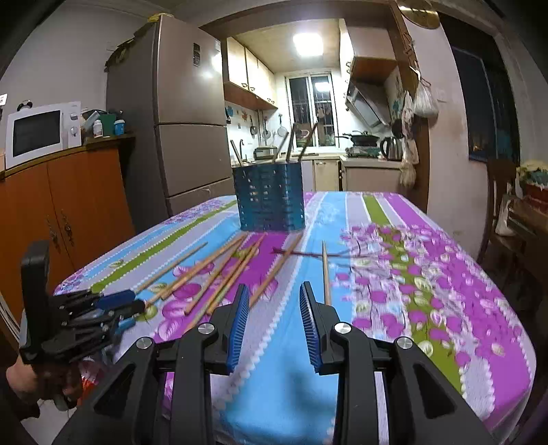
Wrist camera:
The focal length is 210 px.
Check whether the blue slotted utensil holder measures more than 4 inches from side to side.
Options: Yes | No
Yes
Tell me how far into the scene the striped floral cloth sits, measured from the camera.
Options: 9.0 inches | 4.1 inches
9.0 inches
